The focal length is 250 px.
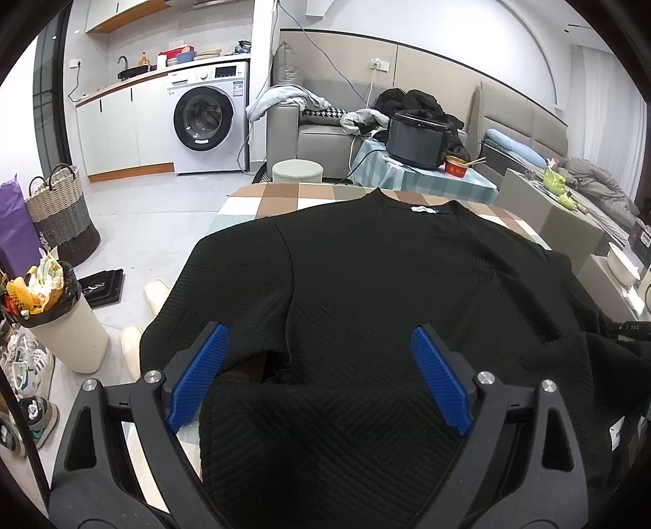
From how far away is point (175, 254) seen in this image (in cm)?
104.5

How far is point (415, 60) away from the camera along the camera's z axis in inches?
76.19

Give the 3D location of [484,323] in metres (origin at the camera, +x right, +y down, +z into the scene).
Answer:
(0.187, 0.072, 0.228)

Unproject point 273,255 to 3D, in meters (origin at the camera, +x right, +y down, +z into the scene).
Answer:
(-0.051, -0.005, 0.286)

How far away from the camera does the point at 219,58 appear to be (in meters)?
1.349

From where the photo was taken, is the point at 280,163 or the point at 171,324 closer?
the point at 171,324

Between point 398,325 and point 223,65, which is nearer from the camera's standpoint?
point 398,325

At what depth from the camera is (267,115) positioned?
1459 mm

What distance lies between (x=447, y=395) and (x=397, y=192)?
18.41 inches

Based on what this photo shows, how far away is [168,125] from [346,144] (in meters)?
1.499

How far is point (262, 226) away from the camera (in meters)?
0.331

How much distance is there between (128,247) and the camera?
3.489 ft

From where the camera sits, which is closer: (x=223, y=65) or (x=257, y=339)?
(x=257, y=339)

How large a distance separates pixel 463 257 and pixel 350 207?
0.191 m

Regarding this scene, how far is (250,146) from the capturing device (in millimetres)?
1837

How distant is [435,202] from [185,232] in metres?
1.195

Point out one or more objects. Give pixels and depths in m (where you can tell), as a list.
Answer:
- checked table [285, 195]: 0.424 m
- woven basket [61, 212]
- bin [65, 325]
- round stool [297, 171]: 1.386 m
- dark cooker [415, 138]: 0.961 m
- red tub [456, 165]: 1.016 m

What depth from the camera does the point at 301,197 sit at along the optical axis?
1.370 ft
